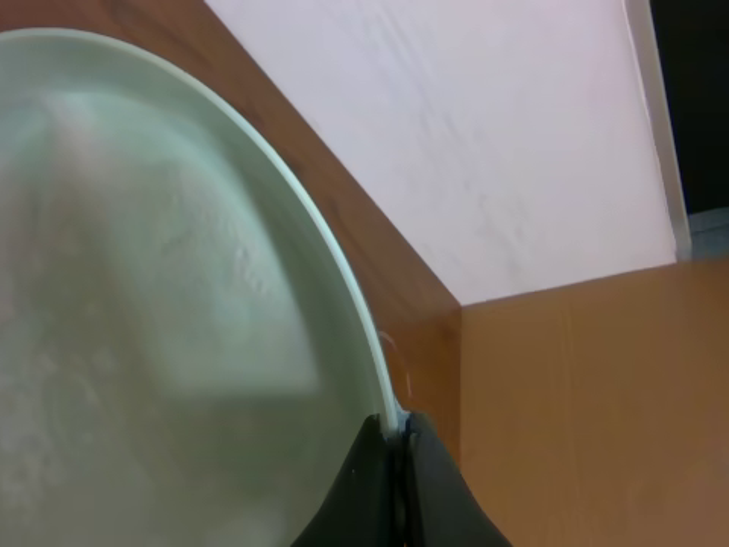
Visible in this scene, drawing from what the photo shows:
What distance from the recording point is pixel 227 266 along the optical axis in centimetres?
11.0

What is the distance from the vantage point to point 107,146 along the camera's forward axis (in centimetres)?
11.3

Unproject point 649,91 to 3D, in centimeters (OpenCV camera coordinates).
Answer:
(31.8, -20.3, 53.2)

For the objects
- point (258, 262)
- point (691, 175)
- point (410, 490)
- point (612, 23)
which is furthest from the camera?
point (691, 175)

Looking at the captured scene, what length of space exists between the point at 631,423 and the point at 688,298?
20.3 cm

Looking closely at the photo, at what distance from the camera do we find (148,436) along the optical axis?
12.4 centimetres

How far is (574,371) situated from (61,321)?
0.721 meters

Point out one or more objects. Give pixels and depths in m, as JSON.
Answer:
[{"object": "pale wall", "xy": [480, 137], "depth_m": 0.600}, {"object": "tilted mint plate", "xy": [102, 304], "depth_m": 0.122}]

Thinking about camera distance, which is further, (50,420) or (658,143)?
(658,143)

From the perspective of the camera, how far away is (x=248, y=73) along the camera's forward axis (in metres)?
0.532

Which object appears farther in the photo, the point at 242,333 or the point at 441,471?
the point at 242,333

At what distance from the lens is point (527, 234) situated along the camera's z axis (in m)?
0.738

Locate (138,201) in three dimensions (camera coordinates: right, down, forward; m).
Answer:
(-0.051, -0.016, 0.113)

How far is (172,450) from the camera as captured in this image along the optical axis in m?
0.123

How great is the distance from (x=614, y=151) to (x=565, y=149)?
0.060 meters

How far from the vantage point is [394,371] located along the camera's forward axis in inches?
25.38

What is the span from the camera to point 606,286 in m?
0.773

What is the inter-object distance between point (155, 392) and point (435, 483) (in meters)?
0.081
